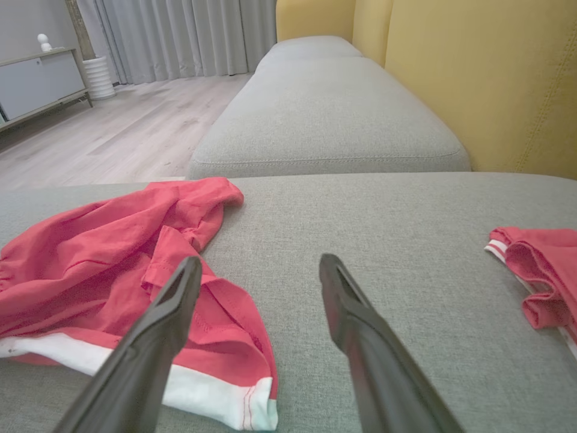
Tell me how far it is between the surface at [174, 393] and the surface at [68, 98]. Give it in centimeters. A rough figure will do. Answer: The distance is about 300 cm.
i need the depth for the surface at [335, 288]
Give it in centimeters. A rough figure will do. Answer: About 9 cm from the camera.
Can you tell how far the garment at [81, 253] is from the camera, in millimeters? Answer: I'd say 205 mm.
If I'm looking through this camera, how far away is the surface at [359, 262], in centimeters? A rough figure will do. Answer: The depth is 26 cm.
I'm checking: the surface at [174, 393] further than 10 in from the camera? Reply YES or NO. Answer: NO.
